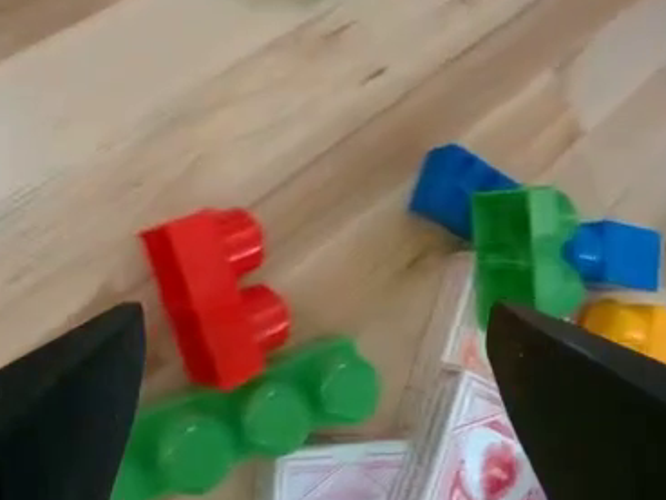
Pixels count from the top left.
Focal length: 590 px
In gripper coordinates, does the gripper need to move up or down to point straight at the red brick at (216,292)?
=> down
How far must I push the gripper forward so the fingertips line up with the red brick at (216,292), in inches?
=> 3.6
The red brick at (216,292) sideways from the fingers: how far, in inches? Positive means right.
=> -1.2
